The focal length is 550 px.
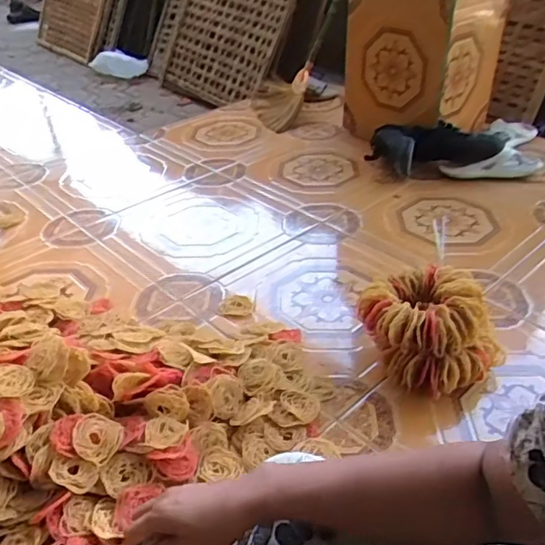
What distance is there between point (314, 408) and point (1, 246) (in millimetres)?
856

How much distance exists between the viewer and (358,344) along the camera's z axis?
0.920 m

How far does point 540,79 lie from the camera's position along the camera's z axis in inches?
63.90

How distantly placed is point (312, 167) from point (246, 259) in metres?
0.453

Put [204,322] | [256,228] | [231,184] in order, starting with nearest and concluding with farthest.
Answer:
[204,322]
[256,228]
[231,184]

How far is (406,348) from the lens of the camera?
0.798 m

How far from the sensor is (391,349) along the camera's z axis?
821 millimetres

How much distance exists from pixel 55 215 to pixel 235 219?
0.464 metres

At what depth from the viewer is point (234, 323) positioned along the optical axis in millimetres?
977

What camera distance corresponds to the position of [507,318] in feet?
3.145

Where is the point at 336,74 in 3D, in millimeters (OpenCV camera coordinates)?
(278, -860, 2374)

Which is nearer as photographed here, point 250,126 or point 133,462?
point 133,462

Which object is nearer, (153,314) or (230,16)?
(153,314)

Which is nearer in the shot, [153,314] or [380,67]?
[153,314]

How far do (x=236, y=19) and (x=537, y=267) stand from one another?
5.169 feet

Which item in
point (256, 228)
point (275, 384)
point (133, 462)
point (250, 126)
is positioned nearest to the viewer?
point (133, 462)

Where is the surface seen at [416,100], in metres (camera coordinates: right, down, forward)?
(0.401, -0.477, 1.518)

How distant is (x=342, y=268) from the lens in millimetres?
1109

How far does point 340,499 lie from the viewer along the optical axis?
19.03 inches

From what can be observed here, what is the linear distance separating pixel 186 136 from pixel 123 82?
3.493ft

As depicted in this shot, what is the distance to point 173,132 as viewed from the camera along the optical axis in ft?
5.746

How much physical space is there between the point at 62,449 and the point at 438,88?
4.141 ft

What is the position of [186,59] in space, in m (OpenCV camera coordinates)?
(-0.366, -0.903, 2.315)
